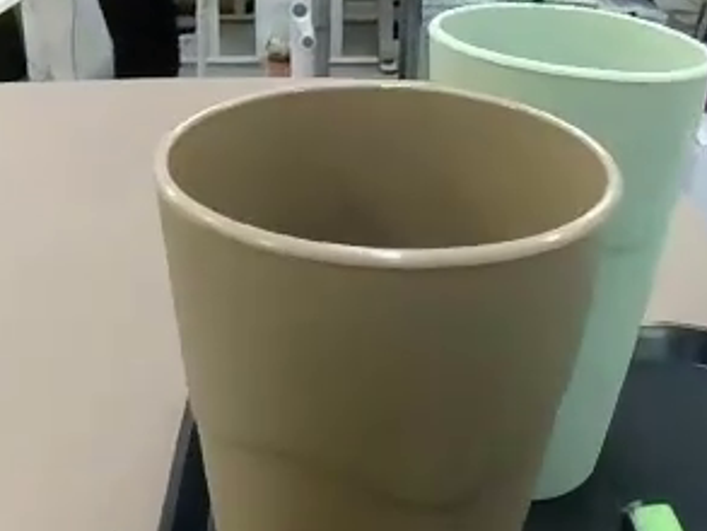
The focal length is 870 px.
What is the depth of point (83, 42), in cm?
361.3
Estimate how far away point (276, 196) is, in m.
0.193
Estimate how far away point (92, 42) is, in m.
3.602
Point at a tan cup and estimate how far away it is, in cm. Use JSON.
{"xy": [363, 201], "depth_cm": 20.2}
